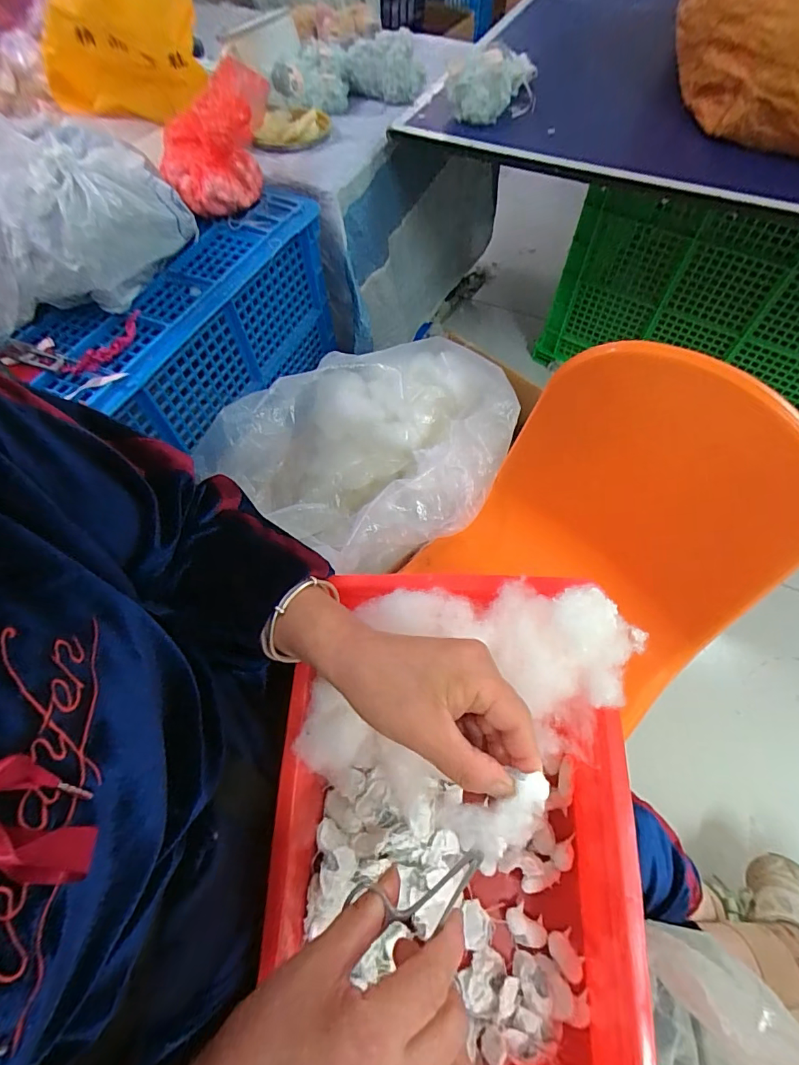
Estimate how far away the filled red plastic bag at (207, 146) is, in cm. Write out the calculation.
Edge pixels: (227, 55), (218, 218)
Physical size: about 21.4 cm
Apparent size = sqrt((227 - 218)^2 + (218 - 55)^2) = 163 px
Focal length: about 460 px
Depth = focal length * physical size / apparent size = 460 * 21.4 / 163 = 60.4 cm
